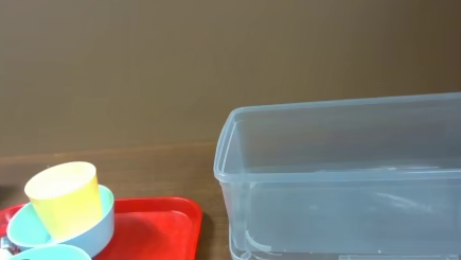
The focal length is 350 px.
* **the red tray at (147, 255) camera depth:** 14.8 in
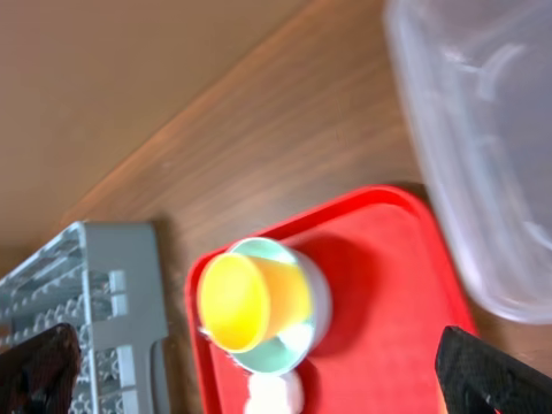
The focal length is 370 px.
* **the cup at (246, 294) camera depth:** 12.6 in
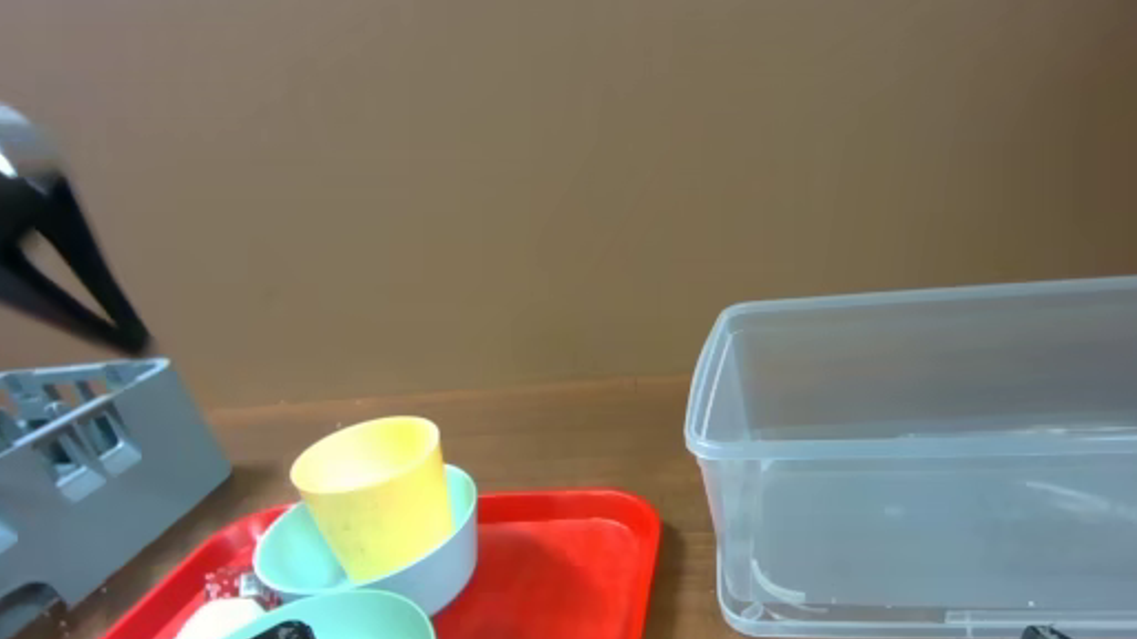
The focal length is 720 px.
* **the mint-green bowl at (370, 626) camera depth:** 13.0 in
